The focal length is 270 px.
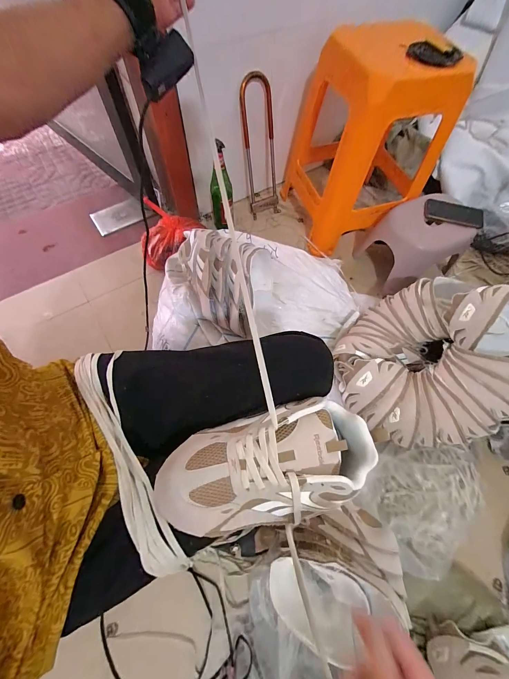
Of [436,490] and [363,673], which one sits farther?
[436,490]

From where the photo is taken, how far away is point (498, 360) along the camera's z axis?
1.758 feet

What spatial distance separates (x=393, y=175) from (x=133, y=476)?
4.138 ft

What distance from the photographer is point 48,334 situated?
0.815m

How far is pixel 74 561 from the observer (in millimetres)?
268

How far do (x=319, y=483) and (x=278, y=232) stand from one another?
33.65 inches

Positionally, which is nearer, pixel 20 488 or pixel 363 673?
pixel 363 673

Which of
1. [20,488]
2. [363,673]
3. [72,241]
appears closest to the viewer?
[363,673]

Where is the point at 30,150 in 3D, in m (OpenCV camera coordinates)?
(-0.891, -0.753, 1.065)

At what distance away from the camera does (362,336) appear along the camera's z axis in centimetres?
68.0

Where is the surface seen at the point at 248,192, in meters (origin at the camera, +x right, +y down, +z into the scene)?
(-0.021, -0.531, 0.963)

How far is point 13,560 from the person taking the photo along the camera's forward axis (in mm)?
216

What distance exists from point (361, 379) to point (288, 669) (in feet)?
1.739

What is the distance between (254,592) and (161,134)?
1069 millimetres

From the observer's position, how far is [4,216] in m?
0.950

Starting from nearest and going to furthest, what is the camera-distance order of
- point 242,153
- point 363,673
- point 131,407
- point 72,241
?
point 363,673, point 131,407, point 242,153, point 72,241

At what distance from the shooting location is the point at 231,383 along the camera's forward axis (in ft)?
1.168

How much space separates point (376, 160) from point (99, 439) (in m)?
1.206

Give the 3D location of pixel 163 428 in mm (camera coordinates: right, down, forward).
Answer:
(-121, 118, 356)

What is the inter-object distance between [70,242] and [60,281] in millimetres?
174

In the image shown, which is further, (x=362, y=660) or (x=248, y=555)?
(x=248, y=555)

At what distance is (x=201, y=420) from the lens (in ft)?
1.183

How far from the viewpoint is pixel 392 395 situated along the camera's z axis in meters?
0.551
